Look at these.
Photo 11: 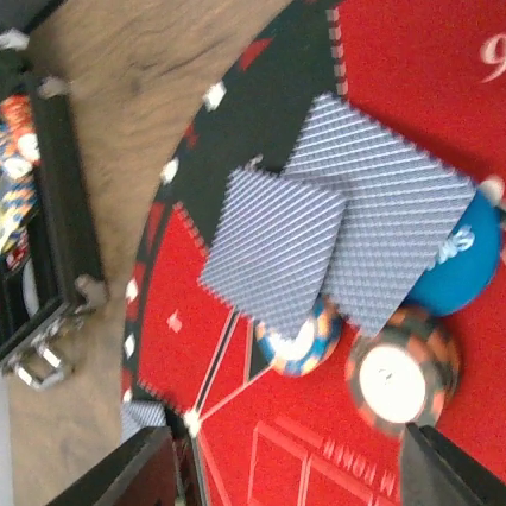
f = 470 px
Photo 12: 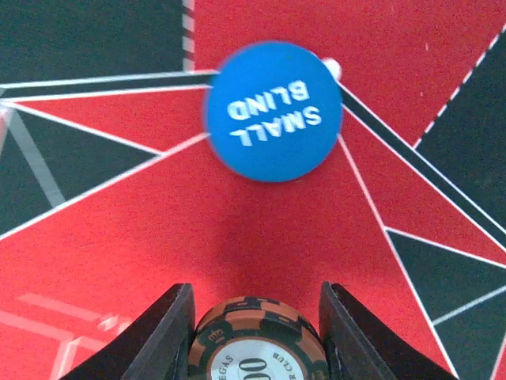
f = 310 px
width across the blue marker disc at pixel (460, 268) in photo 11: 1.8 centimeters.
